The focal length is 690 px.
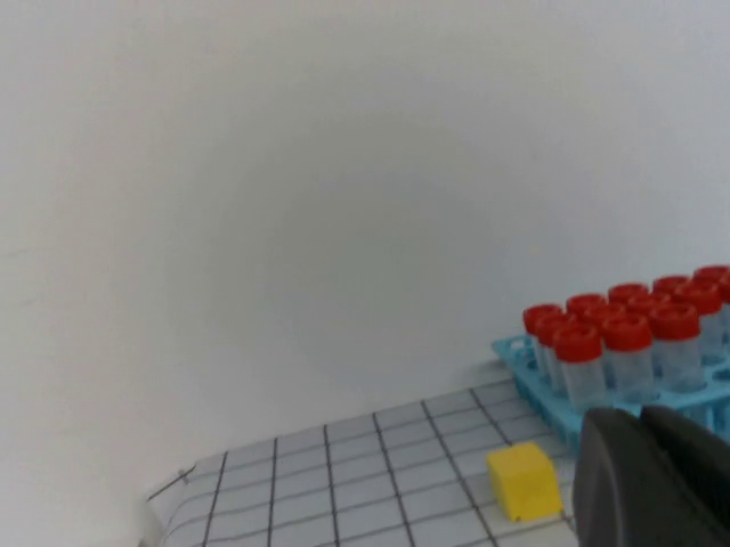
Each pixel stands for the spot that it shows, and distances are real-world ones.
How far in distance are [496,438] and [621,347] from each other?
0.18m

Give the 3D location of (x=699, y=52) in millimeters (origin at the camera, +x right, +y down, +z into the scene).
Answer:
(304, -210, 643)

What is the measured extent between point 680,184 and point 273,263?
39.7cm

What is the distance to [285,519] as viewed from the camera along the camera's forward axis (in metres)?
0.55

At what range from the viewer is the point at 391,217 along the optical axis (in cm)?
66.1

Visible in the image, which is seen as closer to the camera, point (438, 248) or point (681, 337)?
point (681, 337)

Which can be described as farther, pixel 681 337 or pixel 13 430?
pixel 13 430

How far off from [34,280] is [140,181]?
14.0 cm

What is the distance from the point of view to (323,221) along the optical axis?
660mm

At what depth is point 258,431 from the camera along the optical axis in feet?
2.33

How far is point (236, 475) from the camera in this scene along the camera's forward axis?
653mm

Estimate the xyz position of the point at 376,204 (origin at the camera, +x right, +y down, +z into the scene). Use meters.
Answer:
(0.008, -0.073, 0.658)

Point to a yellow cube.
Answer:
(525, 482)

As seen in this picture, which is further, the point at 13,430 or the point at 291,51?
the point at 13,430

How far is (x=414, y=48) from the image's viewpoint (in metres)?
0.63

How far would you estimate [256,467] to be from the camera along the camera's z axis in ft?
2.17

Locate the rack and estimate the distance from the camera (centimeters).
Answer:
(536,393), 53.8 centimeters

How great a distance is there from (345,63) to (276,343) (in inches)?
10.82

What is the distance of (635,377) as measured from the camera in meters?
0.47
